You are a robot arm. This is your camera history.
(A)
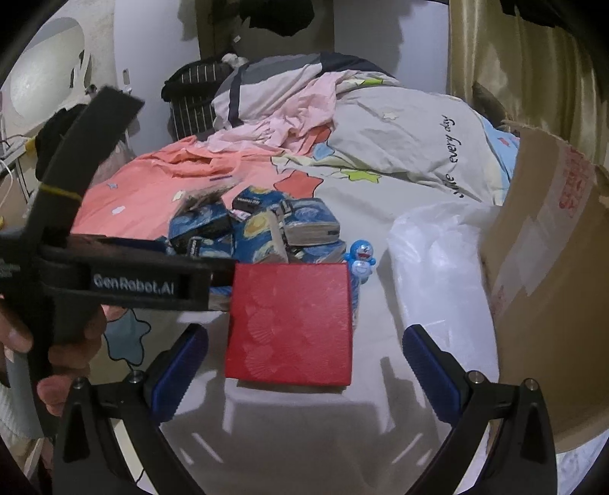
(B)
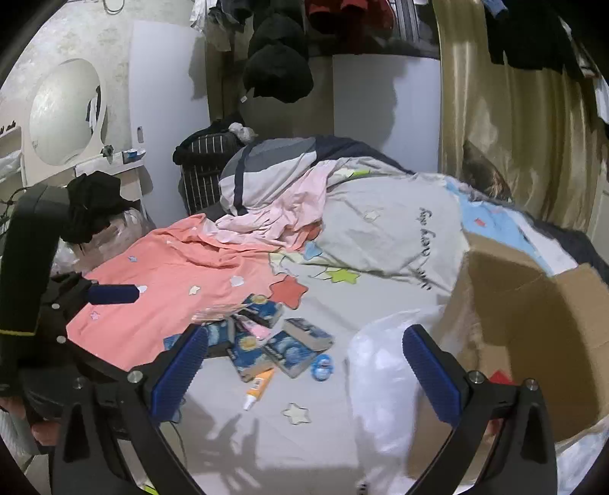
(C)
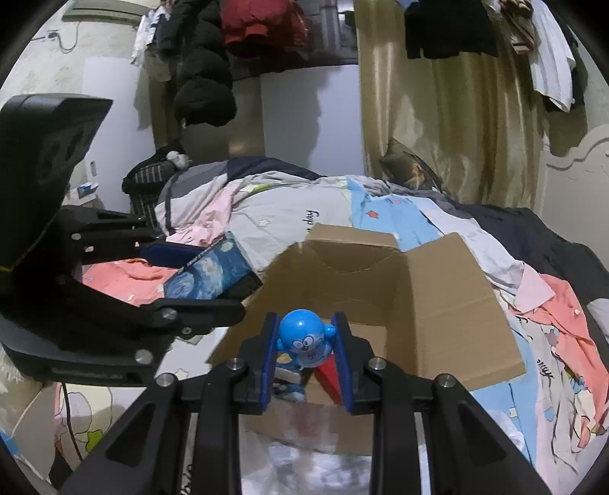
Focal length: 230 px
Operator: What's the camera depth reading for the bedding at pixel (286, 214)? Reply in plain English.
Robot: I'd estimate 60.0 cm.
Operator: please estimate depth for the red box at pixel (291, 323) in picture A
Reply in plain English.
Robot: Roughly 11.3 cm.
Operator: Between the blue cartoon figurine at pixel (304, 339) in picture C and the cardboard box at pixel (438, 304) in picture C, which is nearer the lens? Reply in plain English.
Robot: That's the blue cartoon figurine.
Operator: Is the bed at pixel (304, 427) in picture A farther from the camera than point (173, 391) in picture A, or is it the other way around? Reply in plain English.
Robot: The bed at pixel (304, 427) in picture A is farther.
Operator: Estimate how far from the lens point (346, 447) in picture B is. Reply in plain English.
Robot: Roughly 18.0 cm from the viewpoint.
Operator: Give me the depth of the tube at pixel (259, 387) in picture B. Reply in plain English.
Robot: Close to 25.1 cm.
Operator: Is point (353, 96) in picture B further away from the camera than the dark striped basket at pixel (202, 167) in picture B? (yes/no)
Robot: Yes
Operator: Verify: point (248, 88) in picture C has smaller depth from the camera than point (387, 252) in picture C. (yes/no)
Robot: No
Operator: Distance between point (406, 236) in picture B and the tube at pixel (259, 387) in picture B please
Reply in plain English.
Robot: 40.9 cm
